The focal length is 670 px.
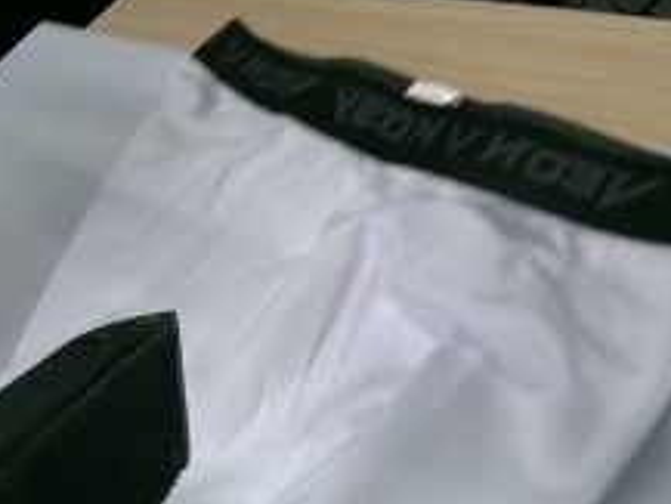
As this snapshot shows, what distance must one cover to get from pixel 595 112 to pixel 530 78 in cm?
4.6

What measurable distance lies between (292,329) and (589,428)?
123 mm

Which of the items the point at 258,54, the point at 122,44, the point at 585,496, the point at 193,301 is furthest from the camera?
the point at 122,44

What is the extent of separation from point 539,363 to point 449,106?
0.13m

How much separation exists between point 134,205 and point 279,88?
0.319 feet

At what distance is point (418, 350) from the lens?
0.786ft

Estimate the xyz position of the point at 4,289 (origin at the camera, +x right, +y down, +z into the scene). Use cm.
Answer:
(-16.8, 2.0, 37.7)

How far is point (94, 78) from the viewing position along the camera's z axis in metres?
0.48

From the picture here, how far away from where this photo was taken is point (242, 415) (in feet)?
0.84

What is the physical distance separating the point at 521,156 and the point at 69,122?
314mm

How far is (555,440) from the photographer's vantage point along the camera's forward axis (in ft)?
0.65

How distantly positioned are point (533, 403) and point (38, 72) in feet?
1.49

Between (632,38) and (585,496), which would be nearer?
(585,496)

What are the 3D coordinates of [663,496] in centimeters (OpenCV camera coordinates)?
(9.2, 6.9, 17.4)

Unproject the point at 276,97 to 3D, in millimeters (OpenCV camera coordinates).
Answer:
(-29, -80, 365)

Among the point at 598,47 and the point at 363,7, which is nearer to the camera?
the point at 598,47

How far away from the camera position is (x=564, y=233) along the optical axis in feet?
0.78

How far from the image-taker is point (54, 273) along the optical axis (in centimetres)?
36.6

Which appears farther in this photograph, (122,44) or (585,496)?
(122,44)

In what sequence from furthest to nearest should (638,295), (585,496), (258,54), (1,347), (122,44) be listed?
1. (122,44)
2. (258,54)
3. (1,347)
4. (638,295)
5. (585,496)

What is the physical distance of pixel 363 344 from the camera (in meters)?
0.25

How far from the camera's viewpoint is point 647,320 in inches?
8.11

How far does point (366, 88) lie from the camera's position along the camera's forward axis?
0.33 m
